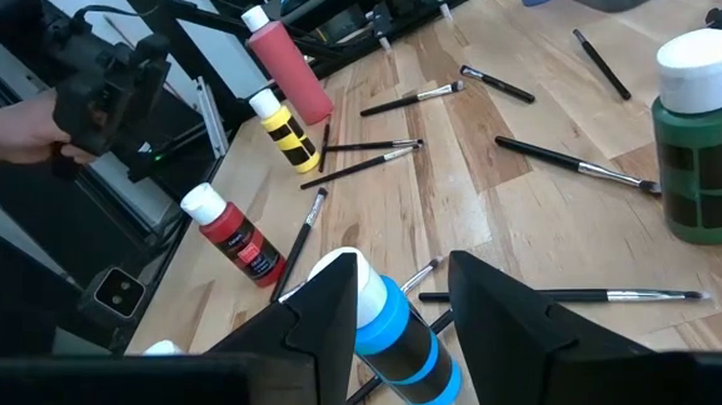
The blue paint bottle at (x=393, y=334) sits 171mm from the camera.
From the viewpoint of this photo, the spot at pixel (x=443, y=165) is 352mm away.
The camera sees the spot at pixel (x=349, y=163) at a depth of 443mm.
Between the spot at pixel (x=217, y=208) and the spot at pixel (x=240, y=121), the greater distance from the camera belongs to the spot at pixel (x=240, y=121).
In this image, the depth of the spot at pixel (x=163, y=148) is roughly 856mm.
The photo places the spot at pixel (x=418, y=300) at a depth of 262mm.
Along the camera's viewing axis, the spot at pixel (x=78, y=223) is 2419mm out.
